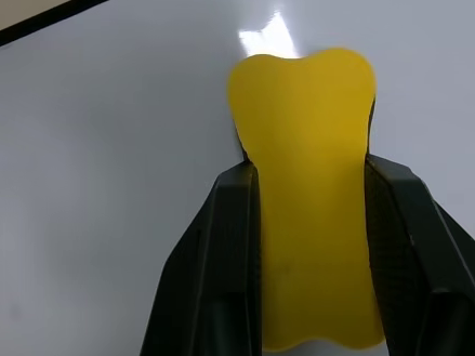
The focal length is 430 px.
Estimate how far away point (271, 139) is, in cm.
9.7
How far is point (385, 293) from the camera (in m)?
0.08
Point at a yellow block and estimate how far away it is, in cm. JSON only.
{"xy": [301, 109], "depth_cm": 9.8}
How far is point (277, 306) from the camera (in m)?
0.09
